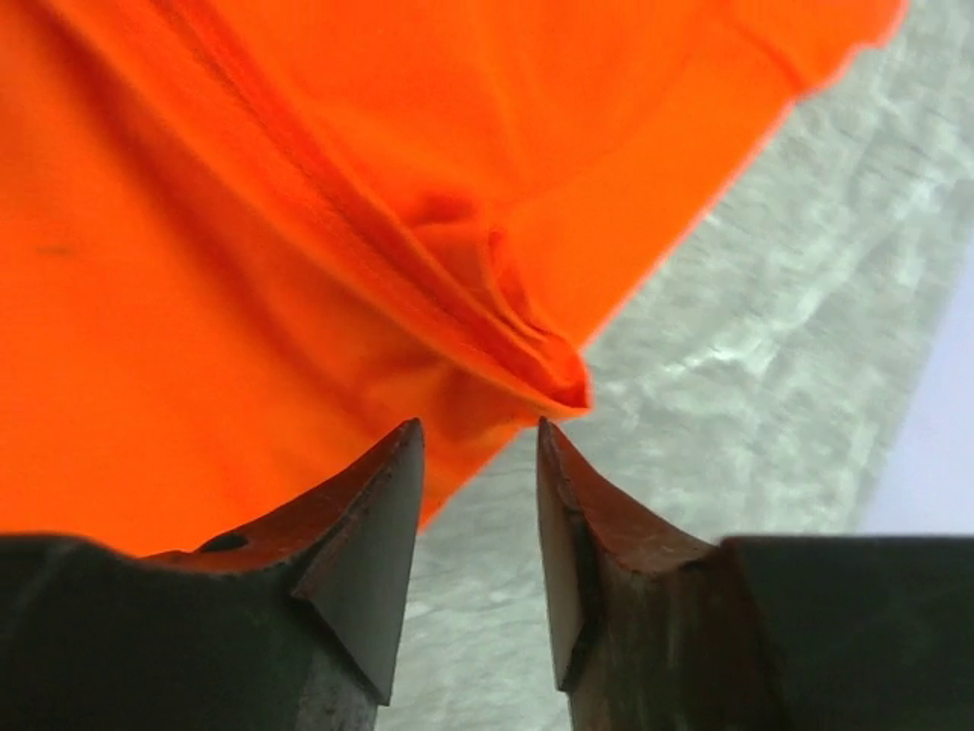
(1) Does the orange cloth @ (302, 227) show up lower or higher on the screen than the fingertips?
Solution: higher
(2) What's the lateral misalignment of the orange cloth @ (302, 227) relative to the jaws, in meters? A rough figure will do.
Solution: 0.05 to the left
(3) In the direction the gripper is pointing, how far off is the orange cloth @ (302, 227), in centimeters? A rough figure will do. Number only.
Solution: 4
